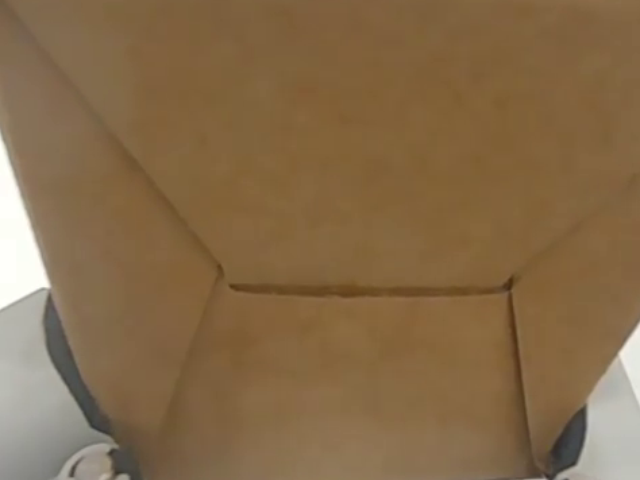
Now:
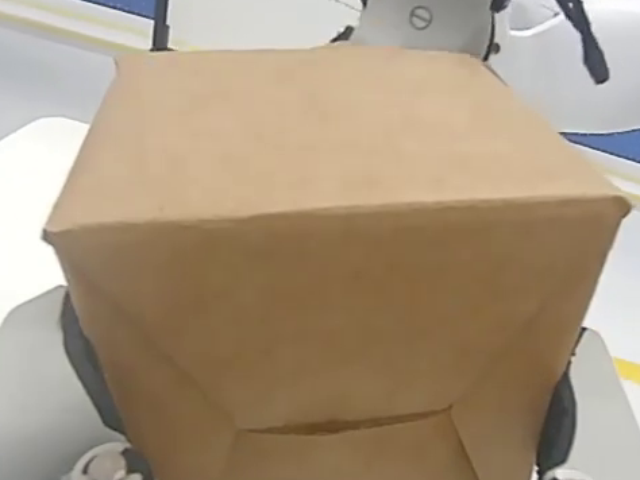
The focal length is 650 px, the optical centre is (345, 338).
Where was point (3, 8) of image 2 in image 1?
out of view
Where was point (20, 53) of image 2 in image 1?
out of view
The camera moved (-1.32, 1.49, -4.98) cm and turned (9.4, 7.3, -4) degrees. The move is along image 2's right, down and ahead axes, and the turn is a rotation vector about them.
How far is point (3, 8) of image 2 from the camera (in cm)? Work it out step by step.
Same point in image 1: out of view, so can't triangulate
Depth by eye ≈ 299.5 cm
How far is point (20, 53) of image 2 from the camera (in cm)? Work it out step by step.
Same point in image 1: out of view, so can't triangulate
Depth by eye ≈ 258.9 cm
